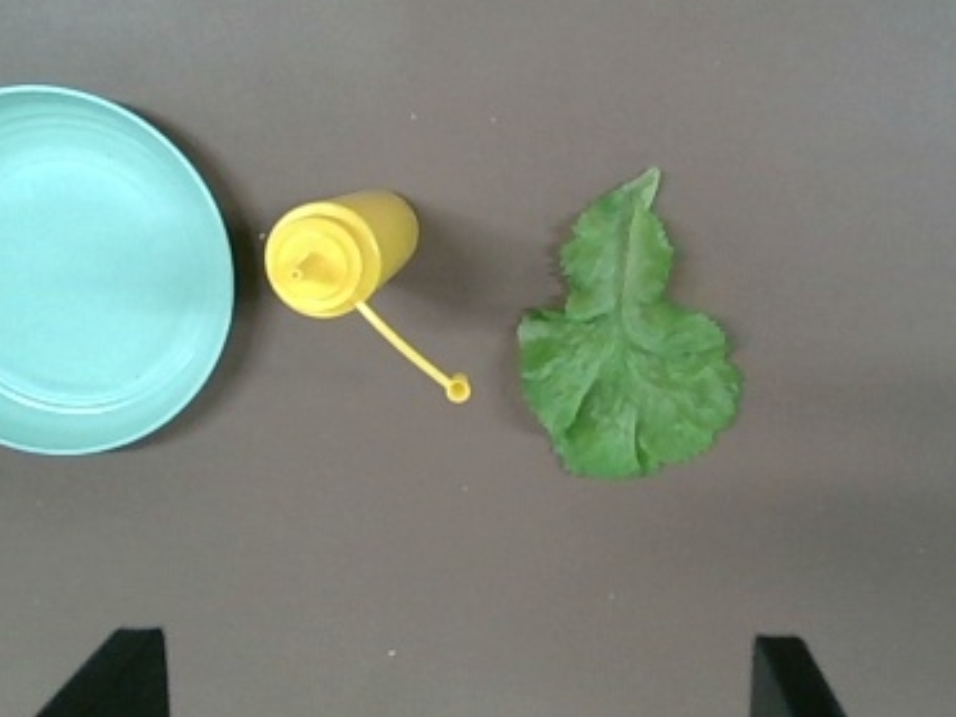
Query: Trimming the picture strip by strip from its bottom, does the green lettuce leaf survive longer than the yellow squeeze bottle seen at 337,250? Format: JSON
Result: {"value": "no"}
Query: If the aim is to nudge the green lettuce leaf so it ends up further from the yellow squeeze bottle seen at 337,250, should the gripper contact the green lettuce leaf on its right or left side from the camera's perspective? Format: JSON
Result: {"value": "left"}
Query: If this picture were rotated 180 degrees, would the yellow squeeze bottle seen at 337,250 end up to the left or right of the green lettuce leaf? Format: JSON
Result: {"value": "right"}
